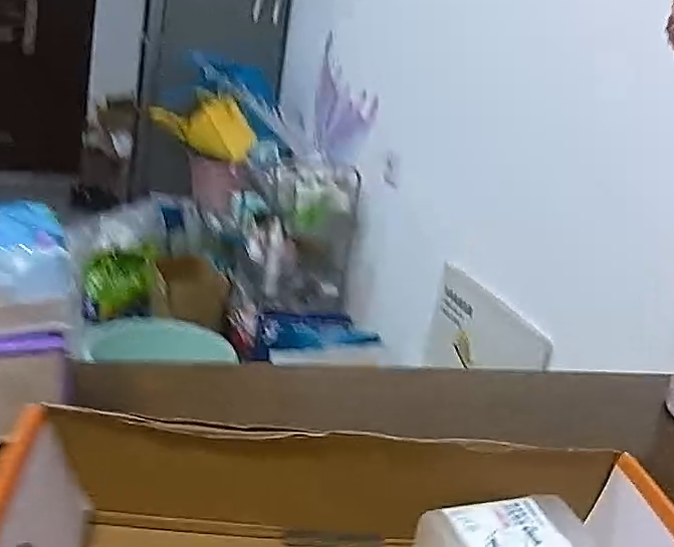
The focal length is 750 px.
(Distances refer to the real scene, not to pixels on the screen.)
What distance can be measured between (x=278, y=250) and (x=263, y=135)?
0.564m

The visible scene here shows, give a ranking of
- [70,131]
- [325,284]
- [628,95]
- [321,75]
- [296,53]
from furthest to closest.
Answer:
[70,131], [296,53], [321,75], [325,284], [628,95]

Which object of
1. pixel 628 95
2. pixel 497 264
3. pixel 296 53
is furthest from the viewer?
pixel 296 53

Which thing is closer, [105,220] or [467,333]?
[467,333]

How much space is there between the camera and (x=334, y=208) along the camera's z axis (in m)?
2.048

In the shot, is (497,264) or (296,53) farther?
(296,53)

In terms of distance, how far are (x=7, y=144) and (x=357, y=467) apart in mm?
4462

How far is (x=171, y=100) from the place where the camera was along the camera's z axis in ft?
9.322

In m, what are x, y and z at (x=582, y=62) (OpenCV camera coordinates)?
(0.426, -0.370, 1.216)

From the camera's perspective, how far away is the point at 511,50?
142.4 cm

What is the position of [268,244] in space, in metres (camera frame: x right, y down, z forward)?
(-0.192, -0.083, 2.123)

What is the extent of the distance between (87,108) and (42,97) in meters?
0.291

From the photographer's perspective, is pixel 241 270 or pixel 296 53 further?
pixel 296 53

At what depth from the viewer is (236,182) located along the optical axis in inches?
96.34

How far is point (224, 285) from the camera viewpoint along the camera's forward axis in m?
2.315

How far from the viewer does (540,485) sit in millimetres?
404

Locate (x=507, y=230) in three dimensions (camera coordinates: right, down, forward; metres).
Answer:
(0.330, -0.088, 1.428)

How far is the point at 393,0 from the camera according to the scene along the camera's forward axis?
1968 mm

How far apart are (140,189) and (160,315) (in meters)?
0.918

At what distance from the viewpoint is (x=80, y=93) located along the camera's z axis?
4325 millimetres

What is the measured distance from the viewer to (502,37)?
1.455 metres

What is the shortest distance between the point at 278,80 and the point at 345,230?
1.089 meters

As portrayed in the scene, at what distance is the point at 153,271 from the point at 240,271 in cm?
36.6
